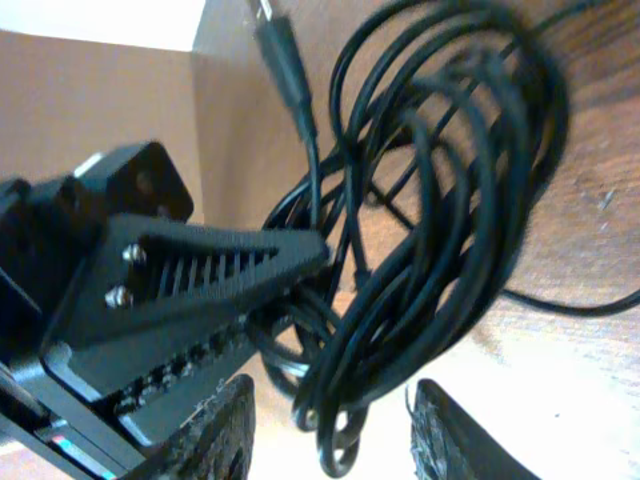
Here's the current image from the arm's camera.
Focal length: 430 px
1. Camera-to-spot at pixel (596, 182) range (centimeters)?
roughly 14.8 cm
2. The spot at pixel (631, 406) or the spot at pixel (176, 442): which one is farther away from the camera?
the spot at pixel (631, 406)
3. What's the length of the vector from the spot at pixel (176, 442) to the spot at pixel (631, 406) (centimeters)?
roughly 15.2 cm
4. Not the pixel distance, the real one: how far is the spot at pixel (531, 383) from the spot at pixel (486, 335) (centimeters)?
roughly 3.0 cm
